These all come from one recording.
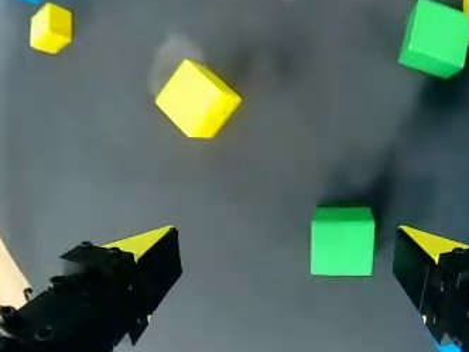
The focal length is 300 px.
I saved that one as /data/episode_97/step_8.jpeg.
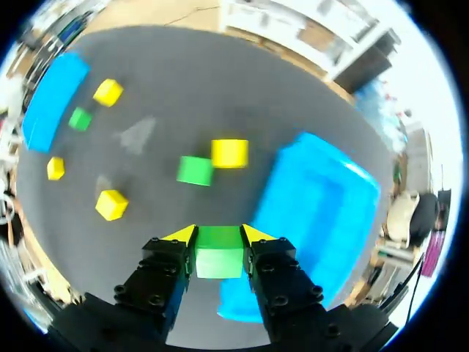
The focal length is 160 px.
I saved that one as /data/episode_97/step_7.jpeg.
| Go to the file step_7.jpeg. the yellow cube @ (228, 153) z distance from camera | 17 cm |
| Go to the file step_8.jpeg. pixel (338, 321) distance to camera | 17 cm |
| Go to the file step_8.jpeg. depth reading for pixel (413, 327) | 15 cm |
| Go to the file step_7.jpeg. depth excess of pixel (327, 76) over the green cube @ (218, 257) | 92 cm |
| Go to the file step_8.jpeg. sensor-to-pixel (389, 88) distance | 14 cm |
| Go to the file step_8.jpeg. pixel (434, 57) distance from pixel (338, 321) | 16 cm |
